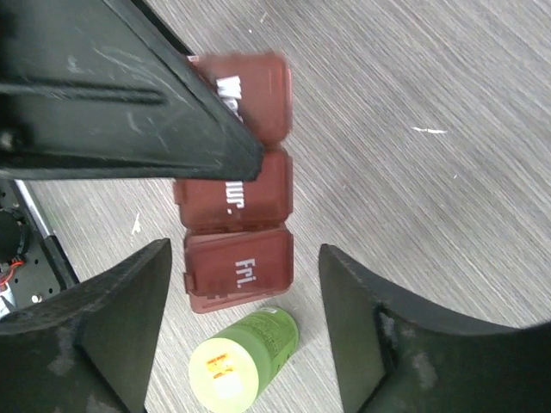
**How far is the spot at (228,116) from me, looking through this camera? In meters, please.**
0.110 meters

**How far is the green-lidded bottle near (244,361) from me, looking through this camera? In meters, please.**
0.231 meters

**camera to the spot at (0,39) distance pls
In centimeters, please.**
9.3 centimeters

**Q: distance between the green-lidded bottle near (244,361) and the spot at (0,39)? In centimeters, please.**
20.5 centimeters

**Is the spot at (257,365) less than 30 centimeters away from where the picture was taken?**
yep

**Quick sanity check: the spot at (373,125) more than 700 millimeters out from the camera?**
nope

